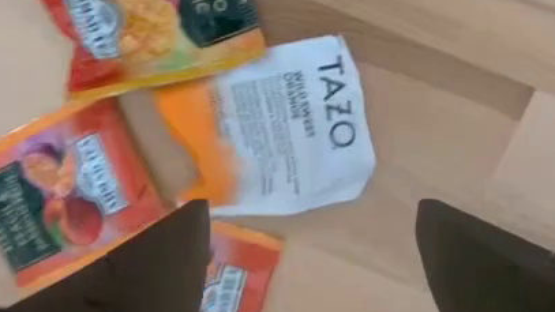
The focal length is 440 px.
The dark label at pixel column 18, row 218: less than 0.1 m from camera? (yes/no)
no
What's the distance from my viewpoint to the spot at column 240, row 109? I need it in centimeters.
That's 16.9 cm.
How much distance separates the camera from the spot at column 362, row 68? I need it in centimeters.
About 16.8 cm.
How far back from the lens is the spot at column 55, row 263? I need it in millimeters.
The camera is 192 mm from the spot at column 55, row 263.
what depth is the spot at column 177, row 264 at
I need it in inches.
Its depth is about 3.1 in.
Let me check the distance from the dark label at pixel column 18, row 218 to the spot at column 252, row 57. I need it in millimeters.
Roughly 124 mm in a straight line.
